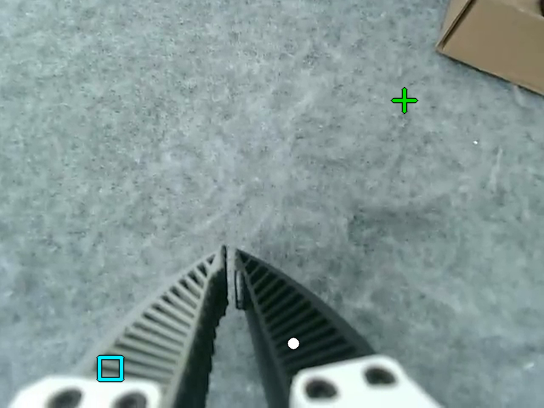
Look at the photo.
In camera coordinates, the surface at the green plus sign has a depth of 20 cm.
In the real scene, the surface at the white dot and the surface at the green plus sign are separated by 15 cm, point to point.
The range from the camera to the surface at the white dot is 9 cm.
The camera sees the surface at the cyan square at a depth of 8 cm.
